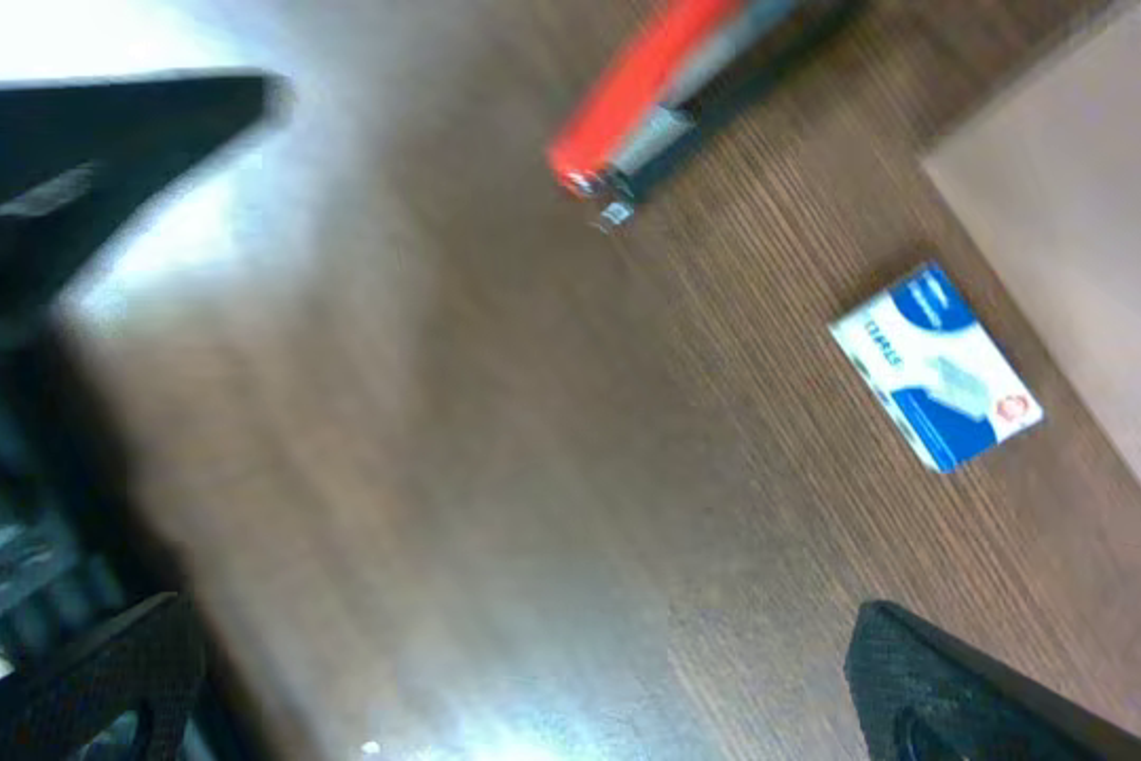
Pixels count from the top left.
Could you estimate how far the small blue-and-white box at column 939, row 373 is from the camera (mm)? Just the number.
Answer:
193
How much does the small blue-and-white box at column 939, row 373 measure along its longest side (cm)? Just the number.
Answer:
5.3
